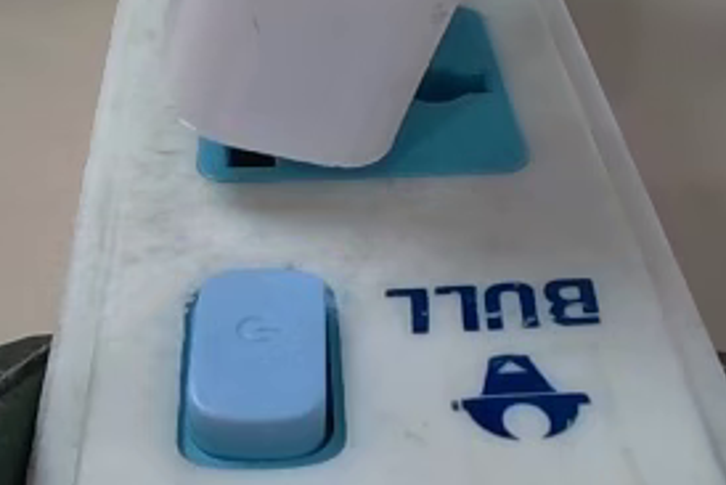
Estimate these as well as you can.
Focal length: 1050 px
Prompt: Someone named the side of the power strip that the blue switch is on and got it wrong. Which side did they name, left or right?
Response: right

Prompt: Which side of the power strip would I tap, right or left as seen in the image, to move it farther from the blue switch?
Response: left

